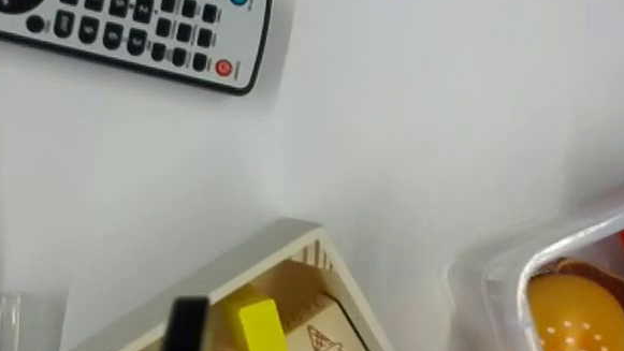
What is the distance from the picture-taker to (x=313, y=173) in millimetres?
372

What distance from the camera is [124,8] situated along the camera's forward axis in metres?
0.33

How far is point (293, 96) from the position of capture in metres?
0.37

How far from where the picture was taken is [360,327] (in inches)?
13.08

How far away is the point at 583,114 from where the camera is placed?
16.06 inches

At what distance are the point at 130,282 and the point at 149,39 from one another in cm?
10.8

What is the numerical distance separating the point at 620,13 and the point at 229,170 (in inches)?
8.43

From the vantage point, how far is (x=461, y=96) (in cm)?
39.2

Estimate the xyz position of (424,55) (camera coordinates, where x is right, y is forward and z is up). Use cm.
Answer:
(5.4, 38.7, 5.7)

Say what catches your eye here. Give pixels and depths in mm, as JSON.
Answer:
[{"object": "natural wood block", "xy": [327, 345], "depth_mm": 338}, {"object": "yellow block", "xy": [263, 336], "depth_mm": 303}, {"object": "wooden box", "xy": [271, 244], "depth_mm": 334}]

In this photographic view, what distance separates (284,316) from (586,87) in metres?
0.19

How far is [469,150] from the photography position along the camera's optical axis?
392mm

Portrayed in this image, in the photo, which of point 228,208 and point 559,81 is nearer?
point 228,208

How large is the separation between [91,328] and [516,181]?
217mm

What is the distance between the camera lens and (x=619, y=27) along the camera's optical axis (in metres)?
0.41

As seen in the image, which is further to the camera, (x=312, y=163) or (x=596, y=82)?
(x=596, y=82)

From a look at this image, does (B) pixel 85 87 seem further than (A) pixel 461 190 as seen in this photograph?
No

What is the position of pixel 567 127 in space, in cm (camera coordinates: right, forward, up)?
(12.8, 40.5, 2.4)
